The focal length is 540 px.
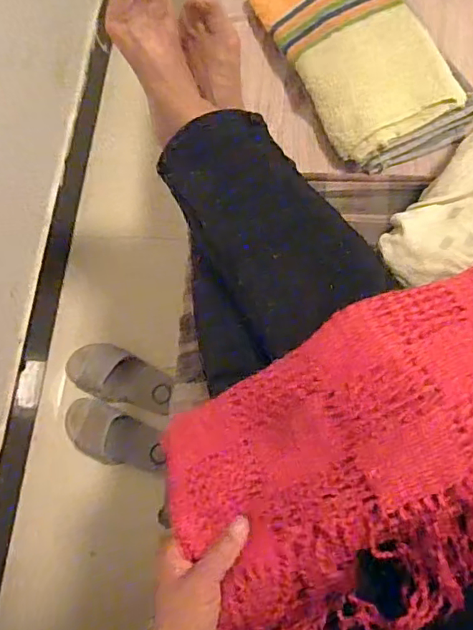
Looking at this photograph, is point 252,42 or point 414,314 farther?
point 252,42

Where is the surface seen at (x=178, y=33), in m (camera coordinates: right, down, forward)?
(-0.066, -0.333, 0.617)

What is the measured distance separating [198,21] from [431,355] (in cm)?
46.5

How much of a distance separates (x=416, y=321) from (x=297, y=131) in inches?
15.07

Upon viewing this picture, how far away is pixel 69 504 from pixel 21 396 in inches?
8.91

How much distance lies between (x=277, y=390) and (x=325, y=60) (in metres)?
0.476

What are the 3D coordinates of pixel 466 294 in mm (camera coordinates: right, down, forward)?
(199, -18, 442)

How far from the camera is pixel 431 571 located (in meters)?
0.383

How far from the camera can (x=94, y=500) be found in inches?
44.04

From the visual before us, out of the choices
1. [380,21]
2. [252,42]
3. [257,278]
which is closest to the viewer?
[257,278]

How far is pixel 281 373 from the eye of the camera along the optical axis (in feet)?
1.411

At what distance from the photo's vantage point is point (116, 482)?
1132 mm

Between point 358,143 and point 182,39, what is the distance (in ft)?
0.795

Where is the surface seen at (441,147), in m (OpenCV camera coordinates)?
(0.257, -0.209, 0.627)

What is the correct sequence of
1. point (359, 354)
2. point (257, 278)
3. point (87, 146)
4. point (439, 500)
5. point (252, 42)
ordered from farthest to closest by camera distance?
1. point (87, 146)
2. point (252, 42)
3. point (257, 278)
4. point (359, 354)
5. point (439, 500)

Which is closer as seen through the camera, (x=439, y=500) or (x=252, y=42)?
(x=439, y=500)

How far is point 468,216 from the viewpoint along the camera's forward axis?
1.627 feet

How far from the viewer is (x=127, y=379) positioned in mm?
1110

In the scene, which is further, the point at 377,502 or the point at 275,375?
the point at 275,375

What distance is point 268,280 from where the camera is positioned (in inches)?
20.78

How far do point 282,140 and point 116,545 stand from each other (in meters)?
0.842

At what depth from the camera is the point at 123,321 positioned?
1.305 metres

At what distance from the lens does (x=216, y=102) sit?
2.111 ft
